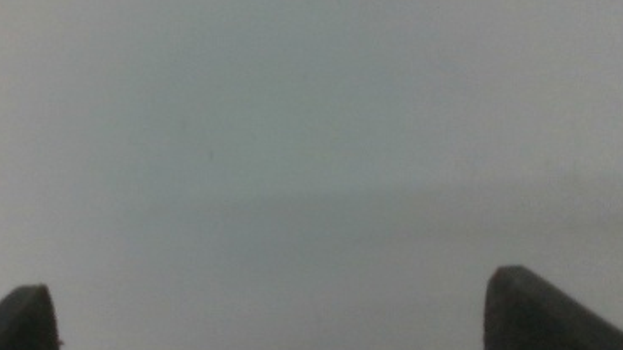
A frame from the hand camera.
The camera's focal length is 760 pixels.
Would you say the point at column 416, row 155 sits under 50 centimeters away from the camera?
[A] No [B] Yes
Answer: B
What's the depth of the point at column 206, row 248 in this frame?
[A] 32 centimeters [B] 54 centimeters
Answer: A
Nearer to camera: the point at column 546, row 275, or the point at column 317, row 123?
[A] the point at column 546, row 275 [B] the point at column 317, row 123
Answer: A
Work out how far the point at column 81, row 31 is from the camera's viewpoint.
[A] 74 centimeters [B] 44 centimeters
Answer: B
